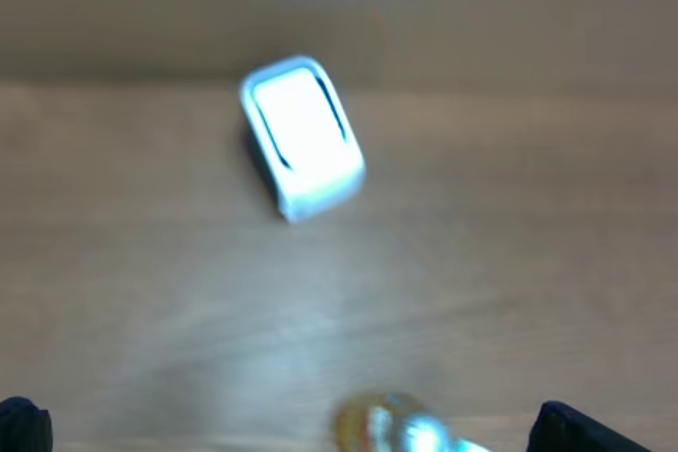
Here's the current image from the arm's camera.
**How broad is the white box-shaped scanner? Use cm. Answer in JSON.**
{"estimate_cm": 9.1}

**how long the white box-shaped scanner in real life
Use cm. Answer in JSON.**
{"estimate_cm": 15.2}

